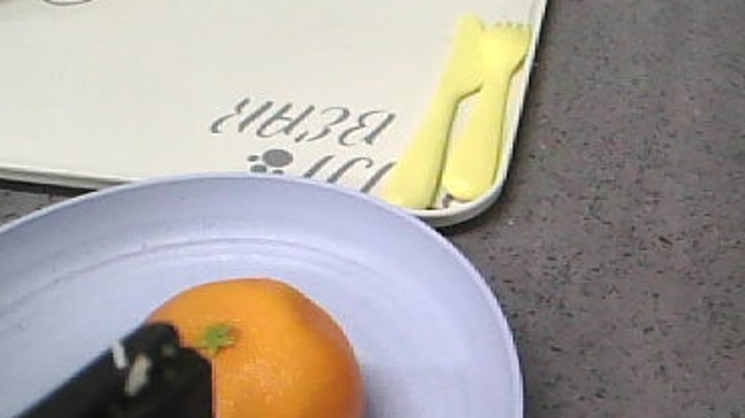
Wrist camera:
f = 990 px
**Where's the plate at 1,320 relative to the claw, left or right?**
Left.

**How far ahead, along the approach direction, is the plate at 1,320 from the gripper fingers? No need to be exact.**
0.21 m.

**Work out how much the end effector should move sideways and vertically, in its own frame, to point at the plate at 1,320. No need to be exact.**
Left by 0.19 m and down by 0.13 m.

